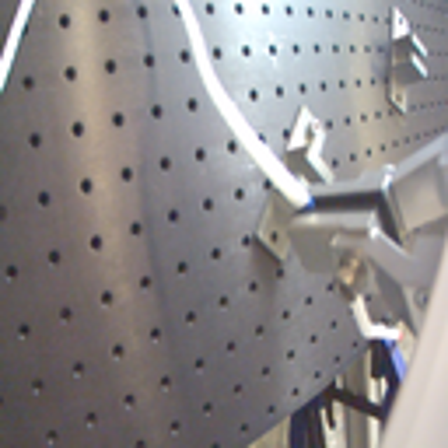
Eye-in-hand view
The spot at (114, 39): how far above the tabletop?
0.0 cm
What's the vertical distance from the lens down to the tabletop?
20.6 cm
